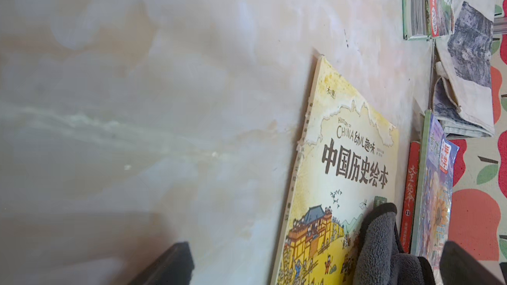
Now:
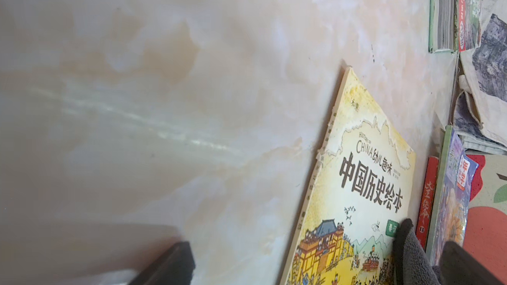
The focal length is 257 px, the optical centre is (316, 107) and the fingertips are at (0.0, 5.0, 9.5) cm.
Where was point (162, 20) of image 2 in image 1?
out of view
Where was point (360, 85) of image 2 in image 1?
[334, 72]
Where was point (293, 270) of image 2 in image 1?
[284, 259]
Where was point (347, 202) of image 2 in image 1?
[333, 187]
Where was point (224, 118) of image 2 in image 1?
[191, 101]
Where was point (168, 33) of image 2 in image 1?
[122, 9]
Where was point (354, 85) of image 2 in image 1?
[329, 73]
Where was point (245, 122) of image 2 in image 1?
[214, 105]
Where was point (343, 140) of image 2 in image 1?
[322, 128]
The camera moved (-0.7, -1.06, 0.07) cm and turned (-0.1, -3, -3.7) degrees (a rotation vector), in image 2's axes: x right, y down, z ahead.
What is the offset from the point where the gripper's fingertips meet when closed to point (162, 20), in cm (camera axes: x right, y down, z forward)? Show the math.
Same point in image 1: out of view, so can't triangulate
Estimated depth: about 8.6 cm
Right of the camera: about -5.1 cm
Down from the camera: about -2.7 cm
Offset = (right, down, depth) - fingertips = (-5.1, -2.7, 8.6) - (0.0, 5.0, 9.5) = (-5.1, -7.7, -0.9) cm
Between the fingers? no
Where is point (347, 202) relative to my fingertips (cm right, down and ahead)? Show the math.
Same point in image 1: (333, 187)
Lens distortion: small
Corrected for the turn = (333, 187) rotated by (0.1, 3, 3.7) degrees = (341, 188)
Parallax in y = 188 - 202 = -14 px
Pixels from centre = 188 - 107 = 81 px
Depth = (focal length * move down - pixels from centre * move ahead) / parallax = (257 * (-1.06) - 81 * 0.07) / (-14) = (-272.42 - 5.67) / (-14) = -278.09 / (-14) = 19.9 cm
Right of the camera: about 2.5 cm
Down from the camera: about 6.9 cm
Offset = (right, down, depth) - fingertips = (2.5, 6.9, 19.9) - (0.0, 5.0, 9.5) = (2.5, 1.9, 10.4) cm
Between the fingers? no
